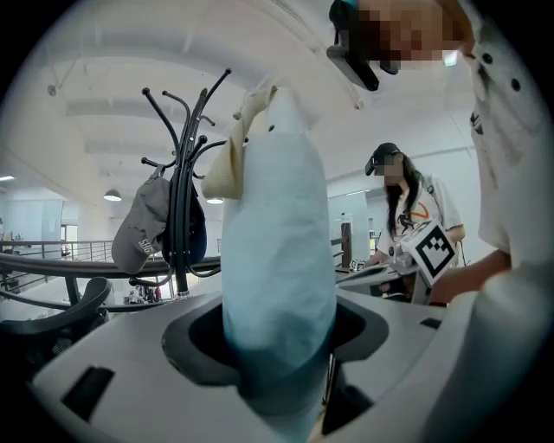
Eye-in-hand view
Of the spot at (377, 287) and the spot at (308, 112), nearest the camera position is the spot at (377, 287).
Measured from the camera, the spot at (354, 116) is 199 cm away.
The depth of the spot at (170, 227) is 29 cm.
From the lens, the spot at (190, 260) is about 33 cm away.
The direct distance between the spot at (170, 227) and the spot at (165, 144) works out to 394 cm.
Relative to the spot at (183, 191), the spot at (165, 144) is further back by 212 cm.
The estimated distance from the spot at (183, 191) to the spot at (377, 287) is 48 cm.
